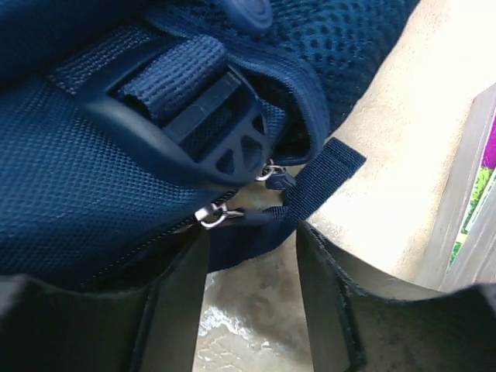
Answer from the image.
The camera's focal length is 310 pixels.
Q: how far is the small metal zip slider seen at (276, 177) in front of gripper along the direction its pointing
A: 2.4 centimetres
Q: Is the strap seen at (235, 244) within a radius of 4 centimetres around the gripper fingertips?
1) Yes
2) No
A: 1) Yes
Q: If the gripper were to line up with the small metal zip slider seen at (276, 177), would it shift left or right?
1) left
2) right
A: 2) right
